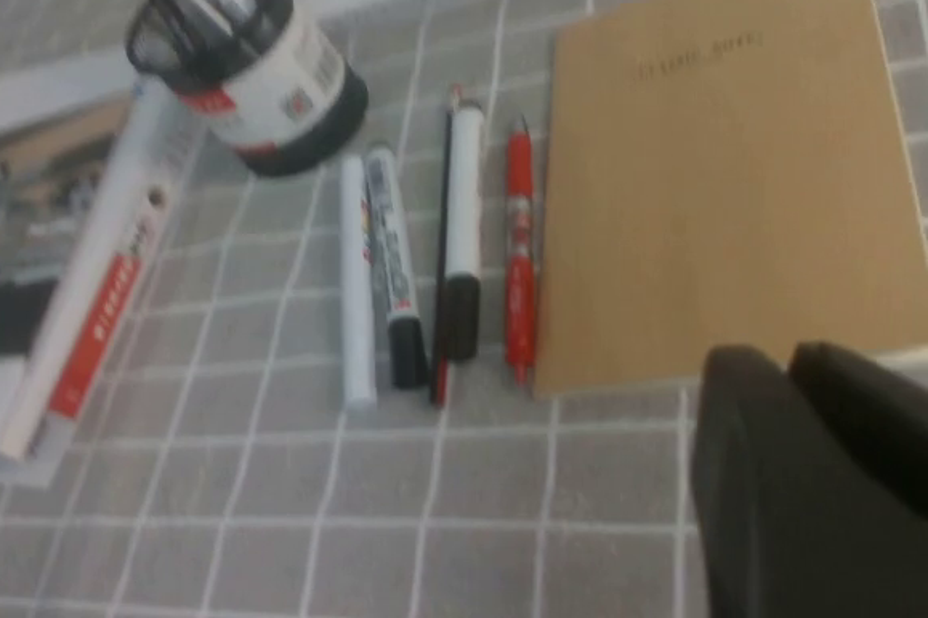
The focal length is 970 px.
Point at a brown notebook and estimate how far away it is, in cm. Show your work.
Pixel: (720, 156)
Edge pixels: (546, 184), (902, 137)
Apparent span = sqrt((902 - 546)^2 + (184 - 137)^2) = 359 px
Physical span: about 13.9 cm
Depth = focal length * physical span / apparent span = 970 * 13.9 / 359 = 37.6 cm
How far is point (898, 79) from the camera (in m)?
0.382
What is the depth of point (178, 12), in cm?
48.5
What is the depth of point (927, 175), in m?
0.354
